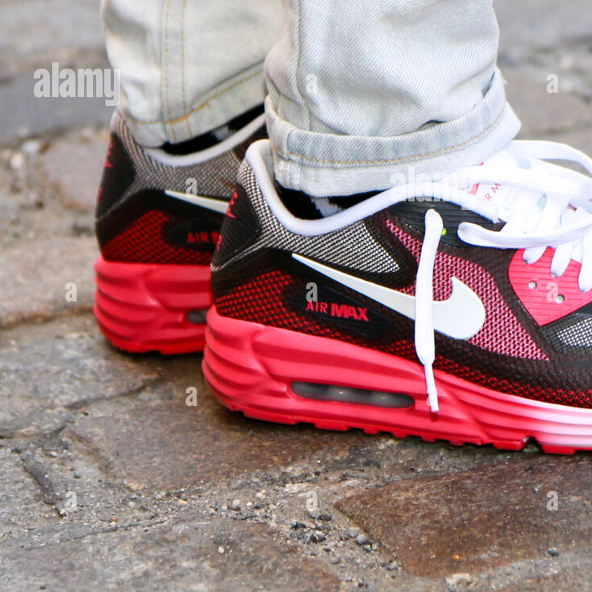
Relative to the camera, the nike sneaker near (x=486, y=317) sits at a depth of 86.9 cm.
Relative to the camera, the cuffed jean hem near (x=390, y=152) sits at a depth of 83.4 cm.
